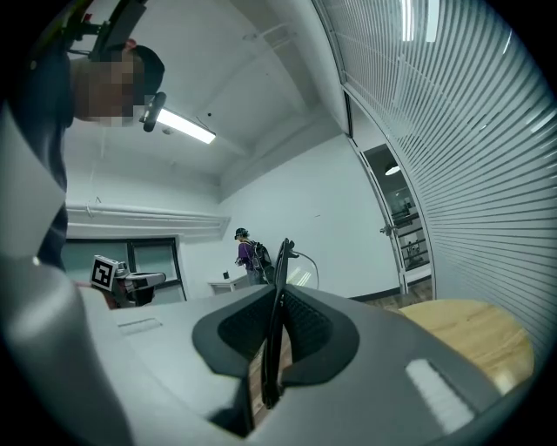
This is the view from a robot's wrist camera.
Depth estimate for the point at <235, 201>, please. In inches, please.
Roughly 110.5 inches.
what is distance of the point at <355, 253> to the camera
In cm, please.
Roughly 166.4 centimetres.
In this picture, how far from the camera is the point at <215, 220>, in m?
The camera is 2.704 metres from the point at <215, 220>.
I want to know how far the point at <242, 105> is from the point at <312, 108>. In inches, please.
Looks like 51.9 inches.
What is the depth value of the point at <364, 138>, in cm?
Depth: 169.8 centimetres.
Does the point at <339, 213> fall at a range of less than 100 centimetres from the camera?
no
